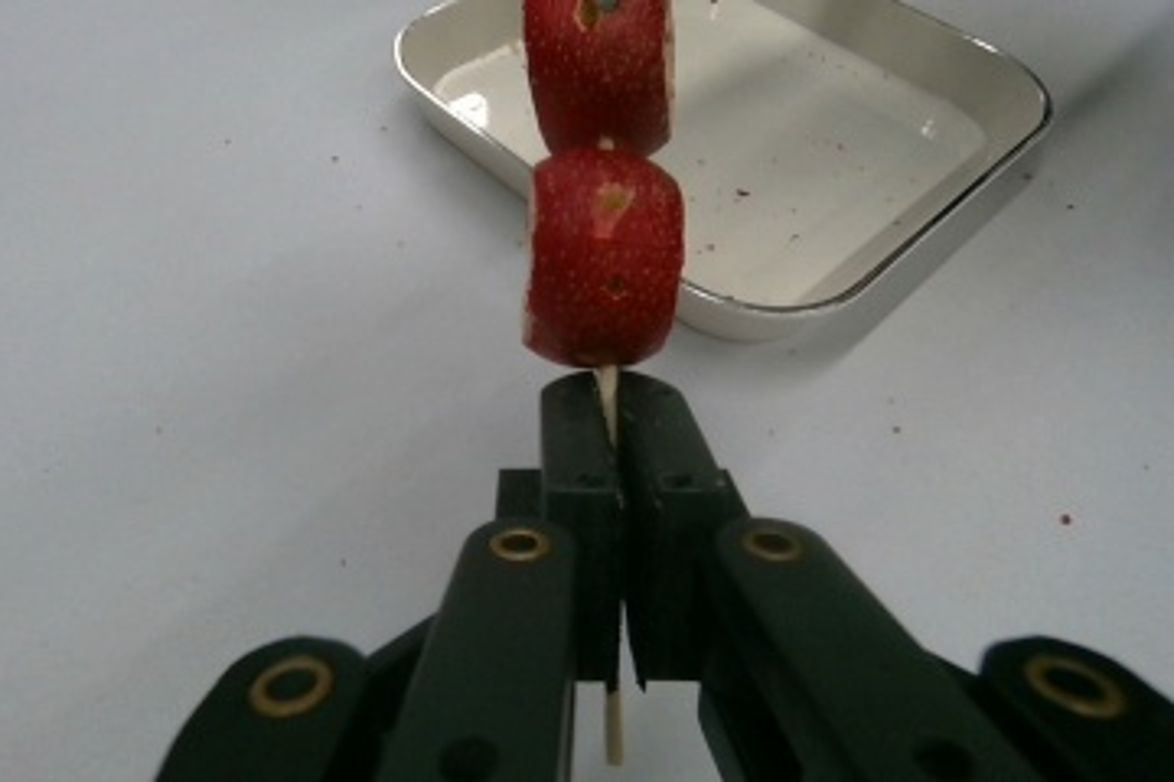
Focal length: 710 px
the bumpy red fruit chunk @ 604,210 grasp width: 17 mm
farther from camera (the bumpy red fruit chunk @ 604,210 vs the white tray @ 859,115): the white tray
the bumpy red fruit chunk @ 604,210 longest dimension: 25 mm
